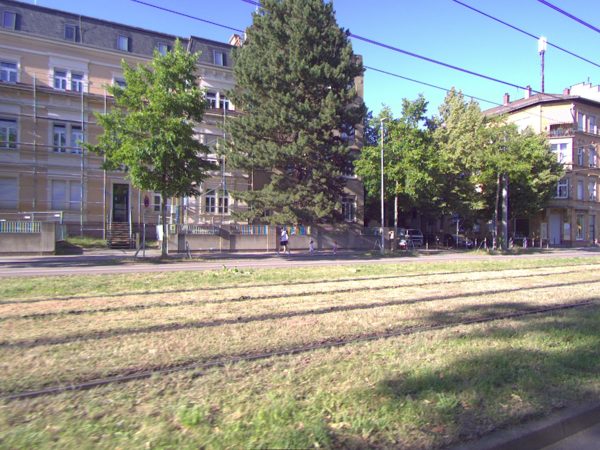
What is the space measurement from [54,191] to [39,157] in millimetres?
2596

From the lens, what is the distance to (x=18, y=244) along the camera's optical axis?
19.5 m

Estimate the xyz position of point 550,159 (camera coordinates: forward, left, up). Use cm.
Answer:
(3789, -2483, 621)

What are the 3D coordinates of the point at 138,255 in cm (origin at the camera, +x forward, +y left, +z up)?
(1835, 817, -151)

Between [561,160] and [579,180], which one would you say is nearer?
[561,160]

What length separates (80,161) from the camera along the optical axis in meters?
27.8

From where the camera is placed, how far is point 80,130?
27.6 metres

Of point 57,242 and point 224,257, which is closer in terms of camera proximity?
point 224,257

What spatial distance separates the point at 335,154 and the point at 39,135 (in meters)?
22.7

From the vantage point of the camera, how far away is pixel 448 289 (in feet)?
26.4

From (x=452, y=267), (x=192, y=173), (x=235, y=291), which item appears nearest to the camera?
(x=235, y=291)

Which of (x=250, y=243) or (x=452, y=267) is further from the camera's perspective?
(x=250, y=243)

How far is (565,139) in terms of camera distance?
4179 centimetres

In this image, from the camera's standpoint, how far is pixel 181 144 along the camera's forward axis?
1612 centimetres

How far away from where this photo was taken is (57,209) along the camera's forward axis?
27824mm

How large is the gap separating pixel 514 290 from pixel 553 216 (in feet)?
140

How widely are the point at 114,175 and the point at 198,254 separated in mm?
13855

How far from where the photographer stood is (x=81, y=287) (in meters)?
7.94

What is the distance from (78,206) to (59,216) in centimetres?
150

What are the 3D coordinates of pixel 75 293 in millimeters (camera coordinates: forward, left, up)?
(7156, 4490, -1306)

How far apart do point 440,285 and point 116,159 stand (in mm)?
15541

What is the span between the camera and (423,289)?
7.97 metres

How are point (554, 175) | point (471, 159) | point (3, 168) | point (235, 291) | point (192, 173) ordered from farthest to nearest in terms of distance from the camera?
point (554, 175), point (471, 159), point (3, 168), point (192, 173), point (235, 291)
